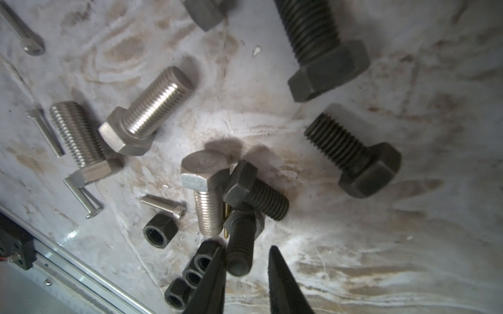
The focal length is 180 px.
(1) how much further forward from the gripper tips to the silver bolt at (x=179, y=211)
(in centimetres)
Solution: The silver bolt at (x=179, y=211) is 3.2 centimetres ahead.
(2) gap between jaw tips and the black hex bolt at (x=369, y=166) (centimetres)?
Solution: 7.2 centimetres away.
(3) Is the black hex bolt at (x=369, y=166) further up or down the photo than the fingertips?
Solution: In the photo, the black hex bolt at (x=369, y=166) appears further up.
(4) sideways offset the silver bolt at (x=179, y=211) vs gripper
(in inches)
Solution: 1.8 inches to the left, more or less.
